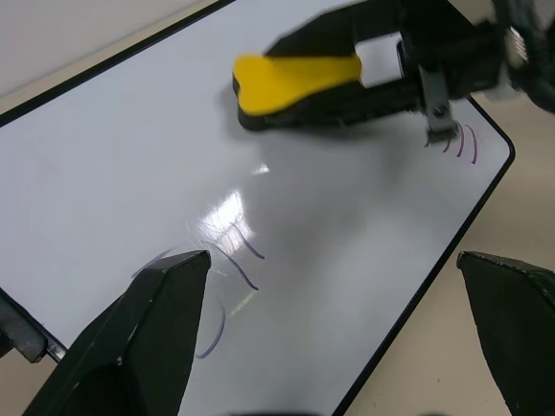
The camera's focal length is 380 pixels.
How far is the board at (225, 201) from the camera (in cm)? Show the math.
Actual size ~ 20.4 cm
Edge pixels: (73, 84), (396, 333)
Size in the image = sqrt((396 - 73)**2 + (333 - 84)**2) = 408 px
Distance from the camera = focal length * actual size / size in the image = 380 * 20.4 / 408 = 19.0 cm
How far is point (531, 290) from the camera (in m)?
0.07
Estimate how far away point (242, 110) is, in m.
0.18
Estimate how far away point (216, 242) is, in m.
0.18
